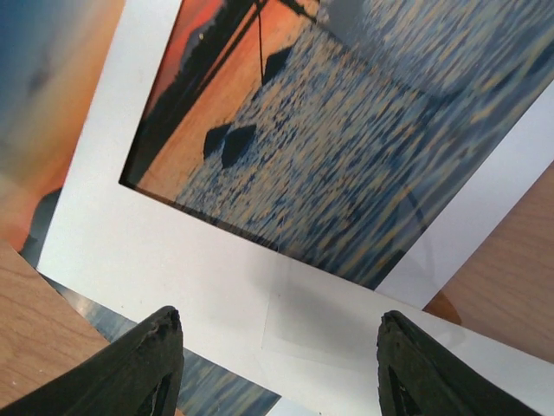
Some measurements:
Determine whether the point at <149, 311> is located at a distance greater than 2 inches from the camera. Answer yes or no. -> yes
So how far is the point at <305, 375> from the point at <132, 319>, in inches? -> about 3.1 inches
how far away is the point at <106, 41> from the camera in this shot
(Unit: inches) -> about 5.7 inches
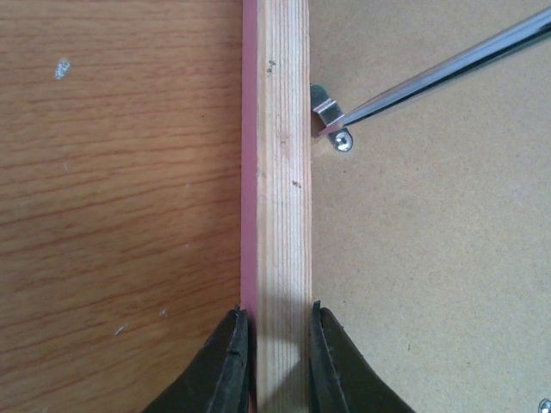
Determine whether the point at <460, 199> is located at a distance greater than 10 inches from the camera. Answer yes or no. -> no
So how far is the point at <468, 314> from the point at <83, 138>, in inches? -> about 5.4 inches
how far away is the point at <83, 138> from the camera in this shot
(Unit: inches) -> about 3.7 inches
